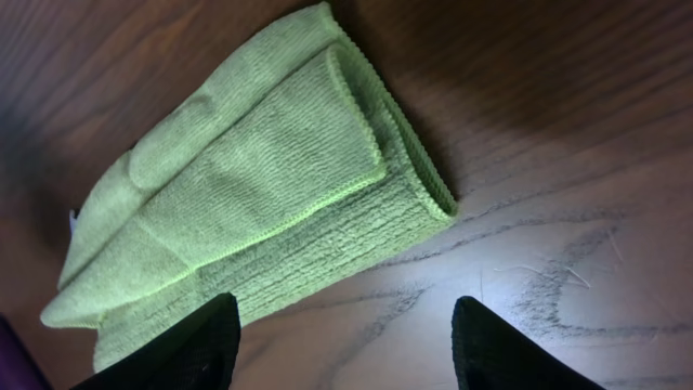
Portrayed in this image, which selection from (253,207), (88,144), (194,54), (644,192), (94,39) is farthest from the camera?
(88,144)

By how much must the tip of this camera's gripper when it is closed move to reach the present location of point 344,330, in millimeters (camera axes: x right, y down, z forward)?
(1, 44, 105)

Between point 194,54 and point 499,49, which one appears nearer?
point 499,49

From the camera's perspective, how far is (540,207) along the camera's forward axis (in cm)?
14.1

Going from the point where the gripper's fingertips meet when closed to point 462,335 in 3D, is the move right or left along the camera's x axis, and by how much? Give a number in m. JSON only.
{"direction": "right", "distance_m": 0.032}

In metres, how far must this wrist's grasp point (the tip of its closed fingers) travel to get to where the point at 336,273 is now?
0.066

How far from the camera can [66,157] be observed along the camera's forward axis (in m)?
0.260

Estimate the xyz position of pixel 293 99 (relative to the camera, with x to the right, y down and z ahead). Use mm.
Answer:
(-21, -40, 148)

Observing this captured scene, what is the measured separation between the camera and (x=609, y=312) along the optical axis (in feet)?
0.465

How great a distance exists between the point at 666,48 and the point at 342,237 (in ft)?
0.427

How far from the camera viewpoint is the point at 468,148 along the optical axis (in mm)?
146

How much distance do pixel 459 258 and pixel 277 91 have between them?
4.35 inches

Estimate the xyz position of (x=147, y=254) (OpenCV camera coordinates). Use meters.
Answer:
(-0.117, 0.036, 0.209)

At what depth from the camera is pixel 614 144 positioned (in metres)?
0.125

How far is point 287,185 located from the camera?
6.20 inches

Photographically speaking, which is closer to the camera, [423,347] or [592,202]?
[592,202]

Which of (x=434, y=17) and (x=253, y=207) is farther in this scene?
(x=253, y=207)

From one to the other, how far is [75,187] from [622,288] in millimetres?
343

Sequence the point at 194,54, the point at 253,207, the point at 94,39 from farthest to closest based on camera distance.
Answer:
the point at 94,39 > the point at 194,54 > the point at 253,207

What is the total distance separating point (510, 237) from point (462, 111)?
0.057 meters

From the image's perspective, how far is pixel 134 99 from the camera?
8.46 inches

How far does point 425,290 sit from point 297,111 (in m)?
0.105

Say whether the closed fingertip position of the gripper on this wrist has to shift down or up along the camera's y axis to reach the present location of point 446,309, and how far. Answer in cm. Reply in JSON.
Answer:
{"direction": "down", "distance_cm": 2.2}

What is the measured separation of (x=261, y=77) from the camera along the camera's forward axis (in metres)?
0.157

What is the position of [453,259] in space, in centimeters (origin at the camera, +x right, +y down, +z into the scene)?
(5.1, 3.1, 16.2)

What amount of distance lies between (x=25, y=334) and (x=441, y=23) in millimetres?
503

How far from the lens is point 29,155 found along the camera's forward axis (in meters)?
0.278
